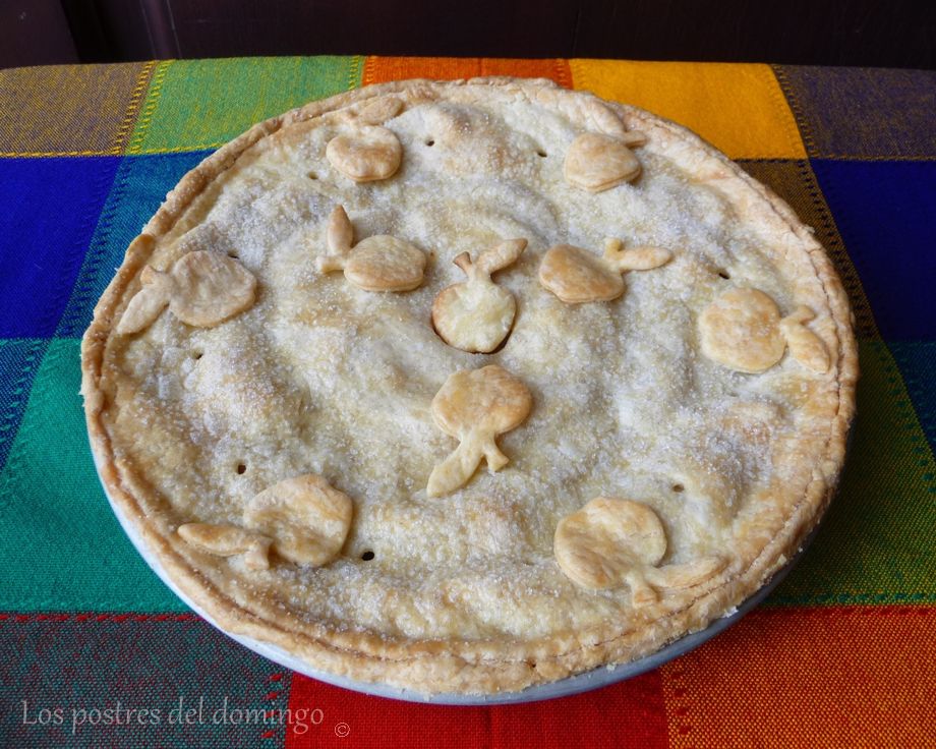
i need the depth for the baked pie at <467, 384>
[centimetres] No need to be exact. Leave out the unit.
41
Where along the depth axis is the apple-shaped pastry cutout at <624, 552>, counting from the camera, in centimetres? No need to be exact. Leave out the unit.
38
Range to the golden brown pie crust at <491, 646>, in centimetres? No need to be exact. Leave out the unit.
36
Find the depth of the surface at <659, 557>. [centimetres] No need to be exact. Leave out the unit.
38
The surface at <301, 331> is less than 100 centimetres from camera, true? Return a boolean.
True
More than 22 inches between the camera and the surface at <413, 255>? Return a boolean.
False
